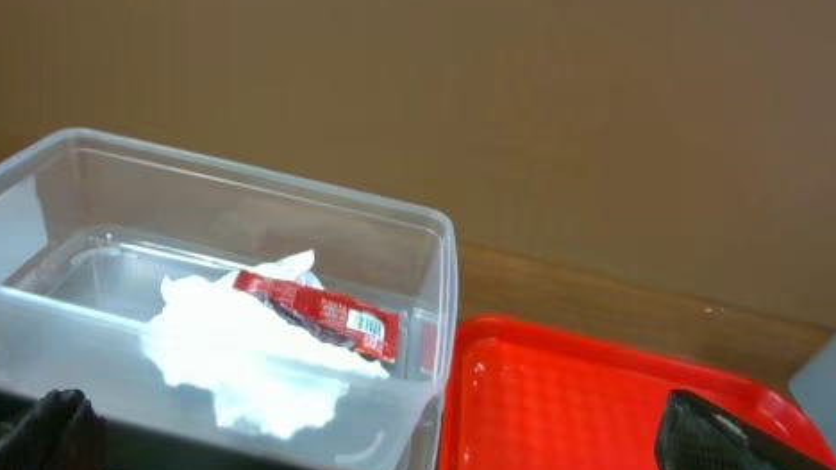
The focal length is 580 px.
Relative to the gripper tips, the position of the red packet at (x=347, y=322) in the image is higher.
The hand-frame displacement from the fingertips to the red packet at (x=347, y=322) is 26 mm to the left, 201 mm down and 299 mm forward.
